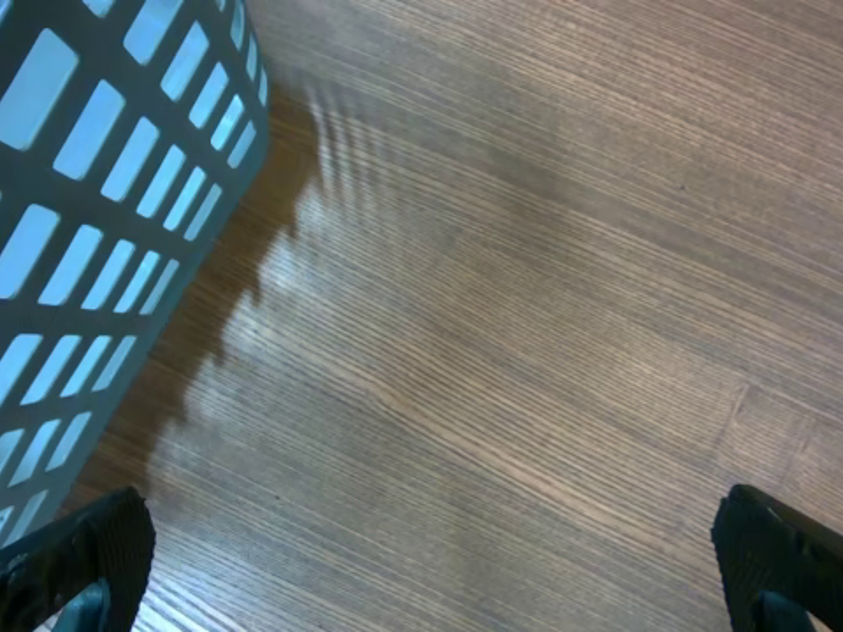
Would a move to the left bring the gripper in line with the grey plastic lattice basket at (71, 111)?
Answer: Yes
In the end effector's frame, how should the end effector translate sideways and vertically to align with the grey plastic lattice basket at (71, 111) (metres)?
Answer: left: 0.089, up: 0.057
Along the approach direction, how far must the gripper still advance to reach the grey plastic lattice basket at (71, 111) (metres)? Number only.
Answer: 0.076
